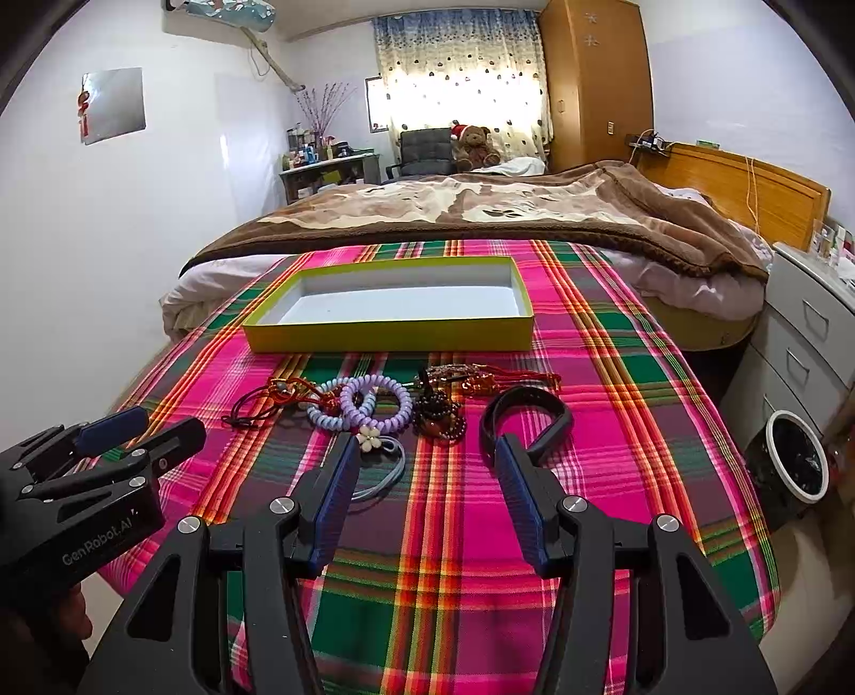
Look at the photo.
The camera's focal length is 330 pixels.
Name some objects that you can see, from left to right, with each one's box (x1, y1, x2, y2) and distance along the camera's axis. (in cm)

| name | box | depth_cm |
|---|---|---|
| brown blanket | [182, 161, 768, 282] | 113.6 |
| green shallow box | [242, 256, 534, 353] | 34.9 |
| purple spiral hair tie | [340, 374, 413, 435] | 21.5 |
| black office chair | [386, 128, 457, 180] | 224.6 |
| brown teddy bear | [451, 123, 501, 172] | 221.4 |
| black fitness wristband | [480, 386, 573, 466] | 17.9 |

